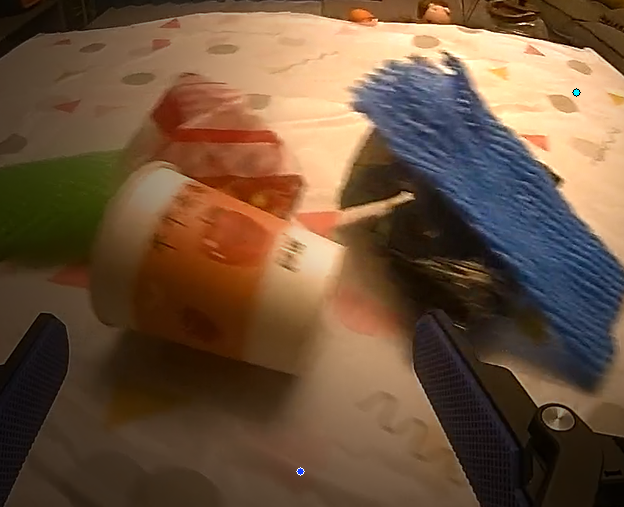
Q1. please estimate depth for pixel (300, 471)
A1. Pixel (300, 471) lies at roughly 6.5 inches from the camera.

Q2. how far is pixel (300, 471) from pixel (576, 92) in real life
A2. Between pixel (576, 92) and pixel (300, 471), the distance is 18.0 inches.

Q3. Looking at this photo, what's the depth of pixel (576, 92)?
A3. Pixel (576, 92) sits 17.0 inches from the camera.

